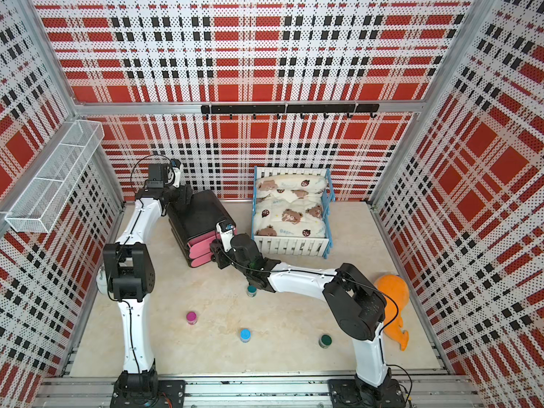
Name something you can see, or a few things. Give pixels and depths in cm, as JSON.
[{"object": "white wire mesh shelf", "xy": [38, 207], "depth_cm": 70.8}, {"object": "blue white doll bed", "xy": [293, 207], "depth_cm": 108.5}, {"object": "bear print blanket", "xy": [287, 204], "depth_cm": 110.3}, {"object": "aluminium mounting rail", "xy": [86, 394], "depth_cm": 76.9}, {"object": "dark green paint can", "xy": [325, 341], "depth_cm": 81.8}]
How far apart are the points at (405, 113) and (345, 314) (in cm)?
81.9
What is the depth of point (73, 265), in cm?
93.2
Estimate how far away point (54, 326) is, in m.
0.831
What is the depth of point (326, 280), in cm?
54.9
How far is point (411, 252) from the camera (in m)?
1.026
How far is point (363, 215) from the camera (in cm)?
119.4
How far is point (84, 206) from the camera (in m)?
1.014
